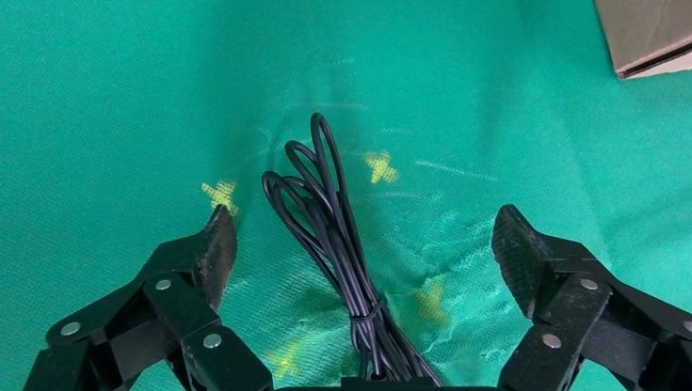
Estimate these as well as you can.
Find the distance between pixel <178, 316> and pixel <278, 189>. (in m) 0.076
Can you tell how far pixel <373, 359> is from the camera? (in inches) 6.2
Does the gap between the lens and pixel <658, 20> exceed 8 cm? Yes.
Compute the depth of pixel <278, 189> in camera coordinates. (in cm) 15.8
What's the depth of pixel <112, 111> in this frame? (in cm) 14.8
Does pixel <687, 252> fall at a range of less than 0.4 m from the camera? Yes.
